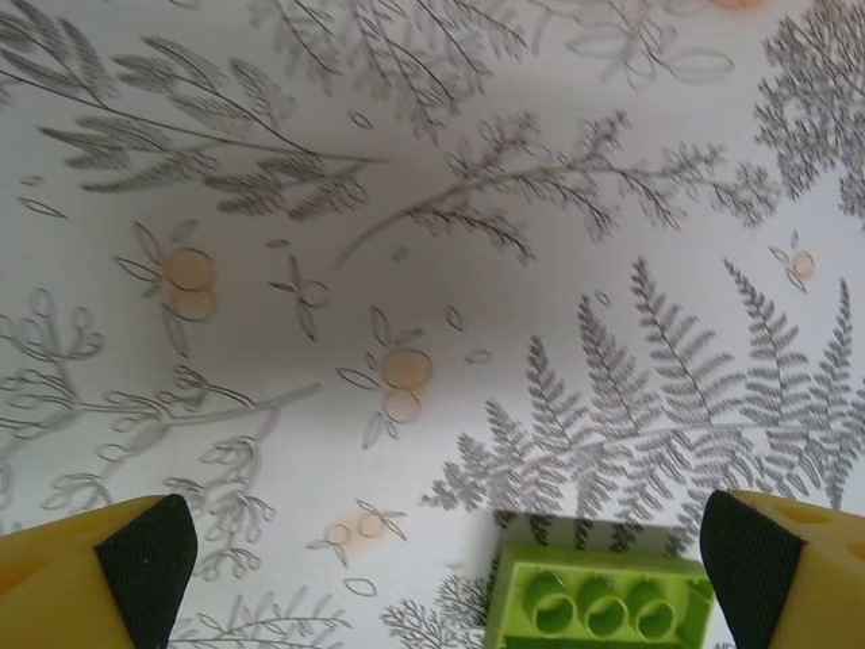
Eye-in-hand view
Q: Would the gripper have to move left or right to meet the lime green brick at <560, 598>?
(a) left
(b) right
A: (b) right
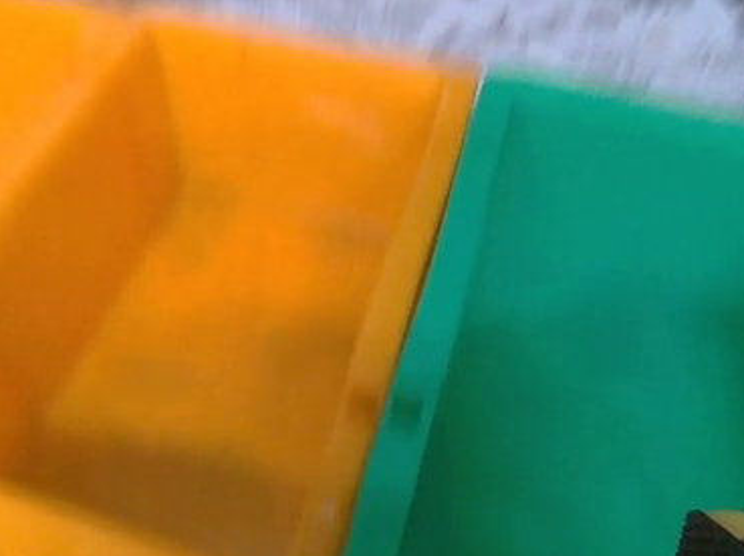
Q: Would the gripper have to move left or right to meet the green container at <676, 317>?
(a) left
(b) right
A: (b) right
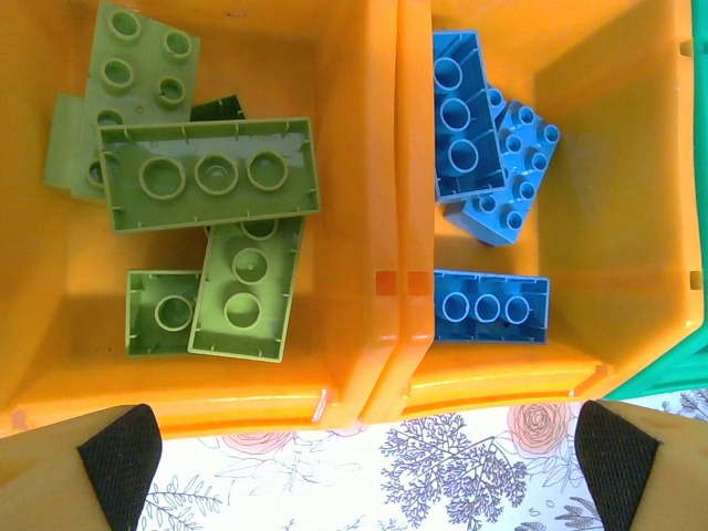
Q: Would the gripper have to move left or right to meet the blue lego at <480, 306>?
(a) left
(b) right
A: (b) right
